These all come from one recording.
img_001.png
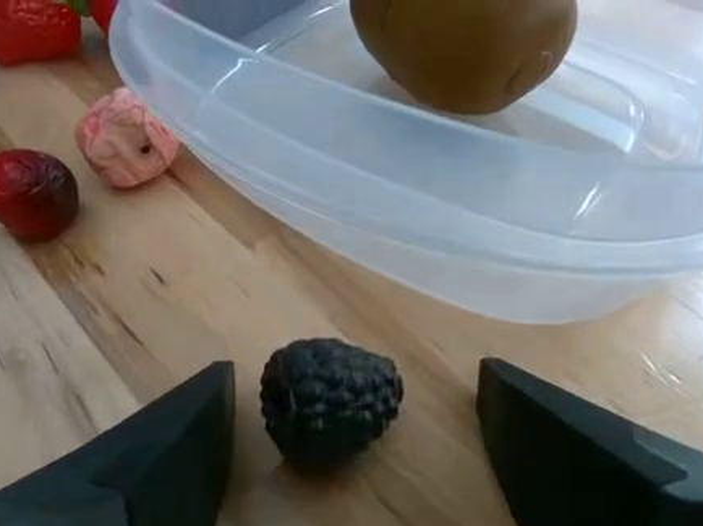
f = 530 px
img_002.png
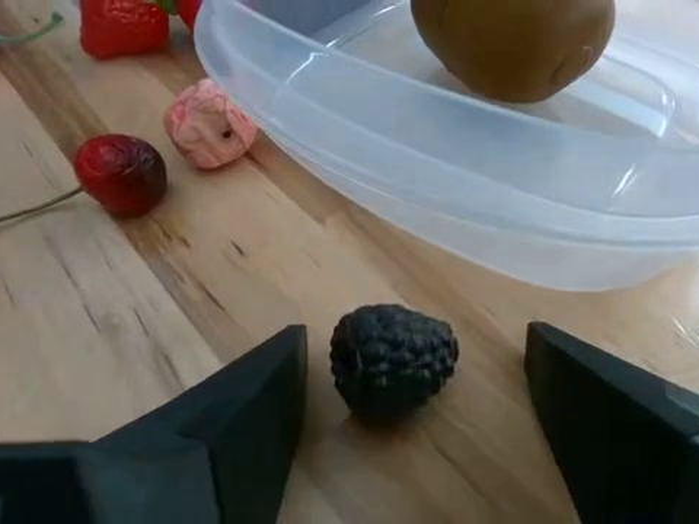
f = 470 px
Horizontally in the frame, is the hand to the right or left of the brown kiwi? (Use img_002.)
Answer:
left
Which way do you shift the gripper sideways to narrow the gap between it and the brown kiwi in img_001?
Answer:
right
